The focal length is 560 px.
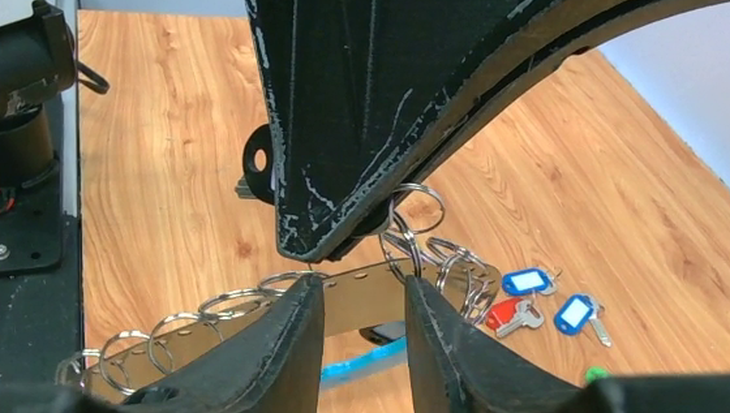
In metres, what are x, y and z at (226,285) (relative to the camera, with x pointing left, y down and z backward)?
(0.102, 0.059, -0.414)

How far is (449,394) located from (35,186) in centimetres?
42.9

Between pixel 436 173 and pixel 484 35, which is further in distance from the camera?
pixel 436 173

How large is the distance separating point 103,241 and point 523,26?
39.4cm

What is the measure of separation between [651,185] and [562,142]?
11.1 centimetres

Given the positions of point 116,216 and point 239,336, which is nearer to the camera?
point 239,336

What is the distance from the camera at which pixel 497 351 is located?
93 millimetres

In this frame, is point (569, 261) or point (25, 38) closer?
point (25, 38)

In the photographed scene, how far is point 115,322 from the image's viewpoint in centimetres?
37.5

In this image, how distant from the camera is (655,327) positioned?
0.486 meters

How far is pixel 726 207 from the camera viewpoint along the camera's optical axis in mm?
644

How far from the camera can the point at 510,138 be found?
632 millimetres

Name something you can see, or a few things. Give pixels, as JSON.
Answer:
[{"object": "green tag", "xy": [595, 373]}, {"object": "band", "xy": [372, 296]}]

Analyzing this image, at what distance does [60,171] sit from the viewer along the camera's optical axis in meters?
0.440

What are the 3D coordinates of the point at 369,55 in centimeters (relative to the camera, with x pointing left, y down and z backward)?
(-0.1, -3.2, -11.9)

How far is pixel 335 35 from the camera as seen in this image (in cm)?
12.1

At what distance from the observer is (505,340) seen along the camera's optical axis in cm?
43.9

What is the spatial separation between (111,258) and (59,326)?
6.3 centimetres
